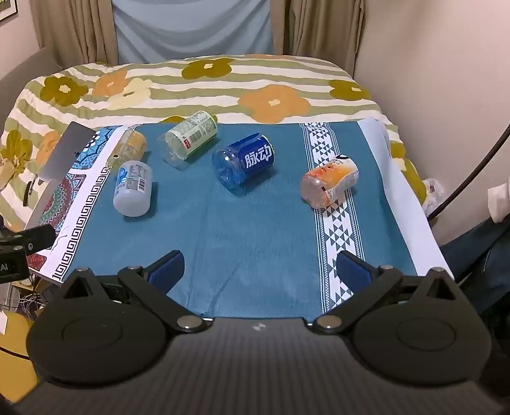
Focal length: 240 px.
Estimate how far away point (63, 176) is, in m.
0.567
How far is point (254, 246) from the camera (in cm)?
32.8
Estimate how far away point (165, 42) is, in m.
1.317
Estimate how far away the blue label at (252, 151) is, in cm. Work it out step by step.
Real size ≈ 5.9 cm
Endpoints: (245, 137), (261, 169)
Size in the image = √((261 - 245)² + (169 - 137)²) = 36 px
Depth = focal length × real size / size in the image = 240 × 5.9 / 36 = 39.3 cm
